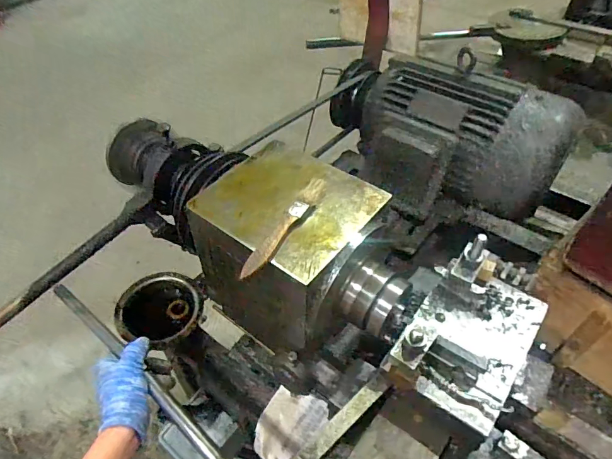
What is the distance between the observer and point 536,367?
50.2 centimetres

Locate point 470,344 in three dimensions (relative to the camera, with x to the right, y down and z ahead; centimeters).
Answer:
(17.3, 12.2, 45.4)

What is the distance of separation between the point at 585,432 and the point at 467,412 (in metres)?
0.18

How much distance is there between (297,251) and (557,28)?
3.647ft

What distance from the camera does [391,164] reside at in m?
0.67

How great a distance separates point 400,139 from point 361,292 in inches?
10.97

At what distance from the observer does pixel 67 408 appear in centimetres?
123.9

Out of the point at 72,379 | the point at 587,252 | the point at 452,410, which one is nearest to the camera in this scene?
the point at 452,410

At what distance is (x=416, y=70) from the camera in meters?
0.68

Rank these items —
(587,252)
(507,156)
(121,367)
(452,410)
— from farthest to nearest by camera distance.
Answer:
1. (507,156)
2. (587,252)
3. (121,367)
4. (452,410)

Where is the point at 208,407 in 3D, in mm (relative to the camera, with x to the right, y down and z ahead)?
(-154, 279, 650)

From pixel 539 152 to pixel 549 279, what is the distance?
17.0cm

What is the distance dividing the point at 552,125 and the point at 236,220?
1.468 feet

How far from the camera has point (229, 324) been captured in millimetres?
678

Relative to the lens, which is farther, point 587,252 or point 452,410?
point 587,252

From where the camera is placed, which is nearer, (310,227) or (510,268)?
(310,227)

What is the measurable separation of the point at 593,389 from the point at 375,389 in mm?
381

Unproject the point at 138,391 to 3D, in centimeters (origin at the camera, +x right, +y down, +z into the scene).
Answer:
(-18.6, 17.9, 45.3)

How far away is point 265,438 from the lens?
0.59 meters

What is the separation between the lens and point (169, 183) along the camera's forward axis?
0.57 metres

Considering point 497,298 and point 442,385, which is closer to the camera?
point 442,385

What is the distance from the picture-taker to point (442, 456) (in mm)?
425

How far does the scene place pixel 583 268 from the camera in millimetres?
546
